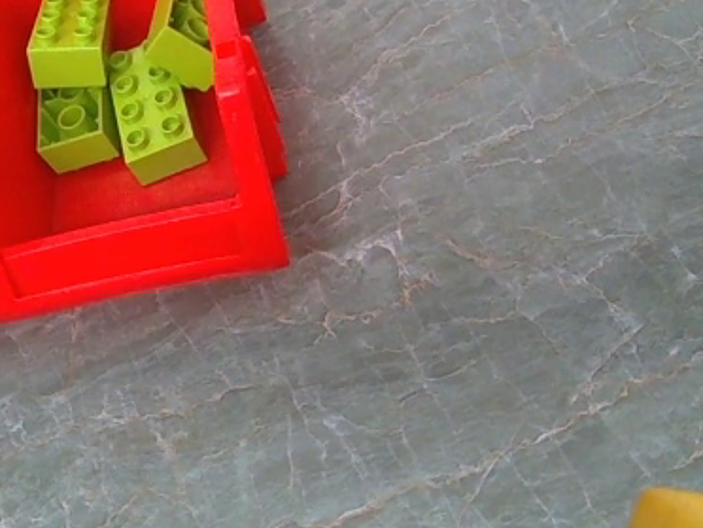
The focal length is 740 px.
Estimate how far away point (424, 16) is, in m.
0.333
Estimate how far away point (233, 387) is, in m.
0.279
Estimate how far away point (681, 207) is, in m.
0.261
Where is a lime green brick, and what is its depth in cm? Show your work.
Position in the image: (163, 148)
Opposite edges: (118, 123), (184, 100)
Apparent size = sqrt((184 - 118)**2 + (123 - 100)**2) = 70 px
True size ~ 3.0 cm
Depth = focal length * true size / apparent size = 740 * 3.0 / 70 = 31.7 cm
